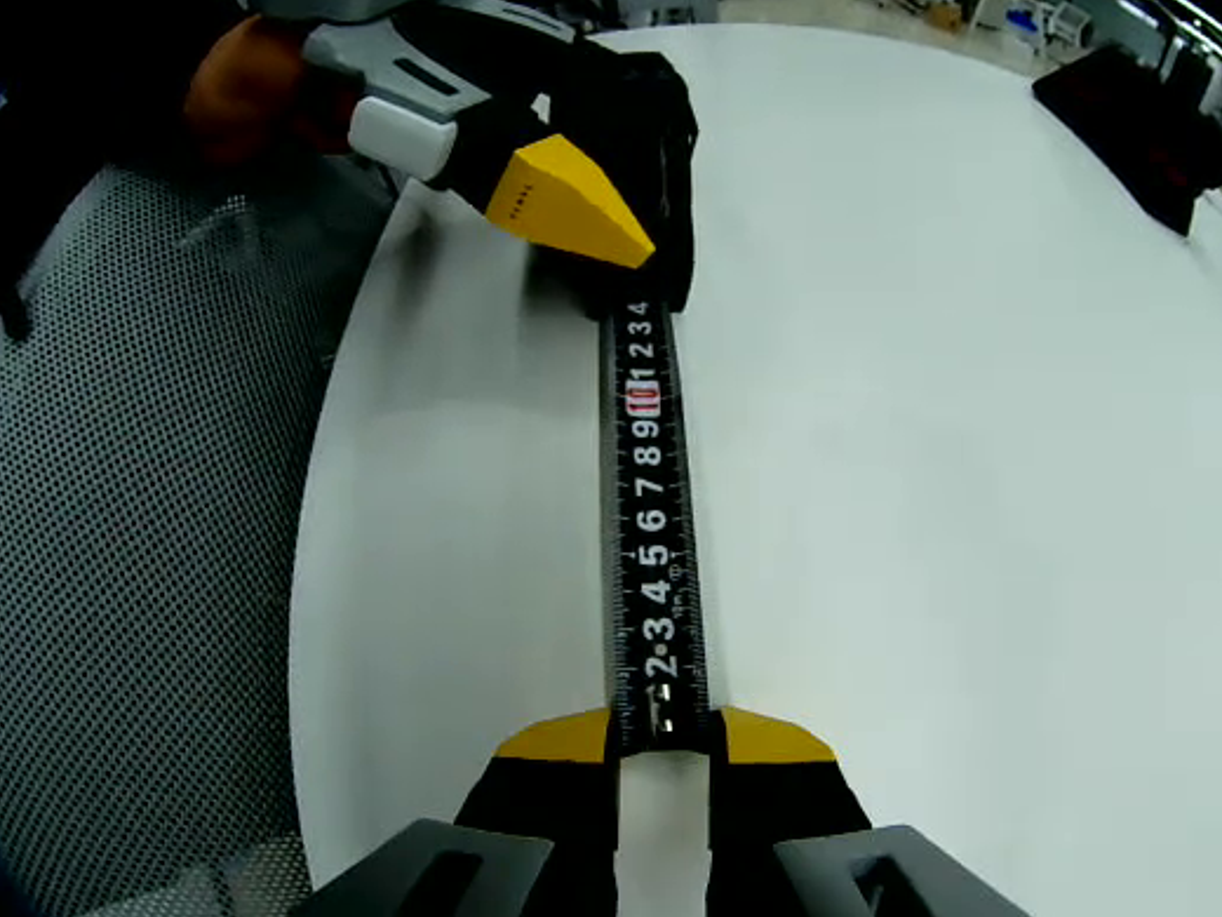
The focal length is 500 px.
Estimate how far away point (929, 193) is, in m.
0.208
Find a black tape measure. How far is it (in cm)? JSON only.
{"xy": [656, 643], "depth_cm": 11.2}
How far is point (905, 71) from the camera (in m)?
0.283
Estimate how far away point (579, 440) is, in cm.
16.1
